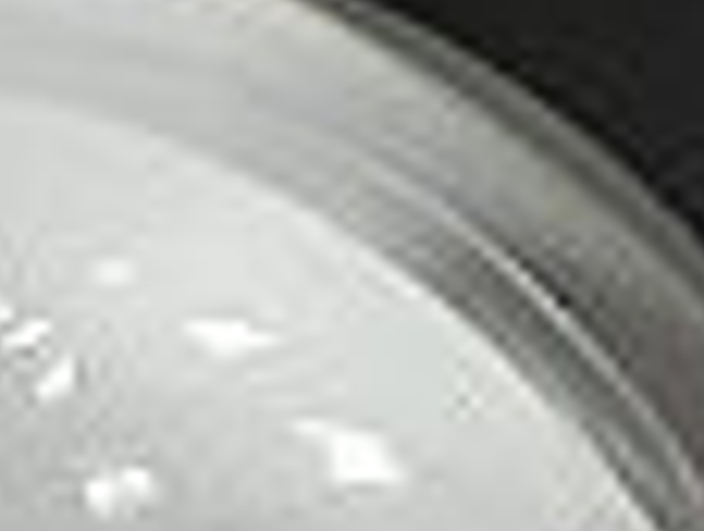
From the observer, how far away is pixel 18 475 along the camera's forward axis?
183 mm

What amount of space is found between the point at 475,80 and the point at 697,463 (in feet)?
0.161

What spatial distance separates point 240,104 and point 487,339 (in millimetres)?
37

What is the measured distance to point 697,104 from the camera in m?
0.424

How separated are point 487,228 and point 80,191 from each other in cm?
6.7

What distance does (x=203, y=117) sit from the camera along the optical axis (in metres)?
0.130

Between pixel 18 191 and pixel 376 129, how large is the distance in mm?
65

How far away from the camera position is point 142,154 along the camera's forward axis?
0.155 meters

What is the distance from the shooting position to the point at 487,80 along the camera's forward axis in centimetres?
12.7

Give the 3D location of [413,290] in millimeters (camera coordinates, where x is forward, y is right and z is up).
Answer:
(139, 8, -3)

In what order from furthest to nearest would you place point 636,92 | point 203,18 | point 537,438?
1. point 636,92
2. point 537,438
3. point 203,18

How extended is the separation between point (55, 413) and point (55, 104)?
0.056 meters

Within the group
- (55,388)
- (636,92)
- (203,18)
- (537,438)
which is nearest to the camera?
(203,18)

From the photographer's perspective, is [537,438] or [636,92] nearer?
[537,438]

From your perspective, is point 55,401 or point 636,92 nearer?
point 55,401

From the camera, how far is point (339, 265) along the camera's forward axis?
0.157m

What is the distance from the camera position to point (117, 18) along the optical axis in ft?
0.421

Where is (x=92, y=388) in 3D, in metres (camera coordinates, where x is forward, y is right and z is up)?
(0.179, -0.037, -0.018)

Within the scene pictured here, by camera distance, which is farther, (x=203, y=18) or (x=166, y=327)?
(x=166, y=327)

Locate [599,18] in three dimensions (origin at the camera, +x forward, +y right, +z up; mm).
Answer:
(451, 101, 103)

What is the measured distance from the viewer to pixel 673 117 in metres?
0.428

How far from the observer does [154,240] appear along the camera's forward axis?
6.52 inches

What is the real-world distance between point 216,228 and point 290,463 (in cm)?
3.7
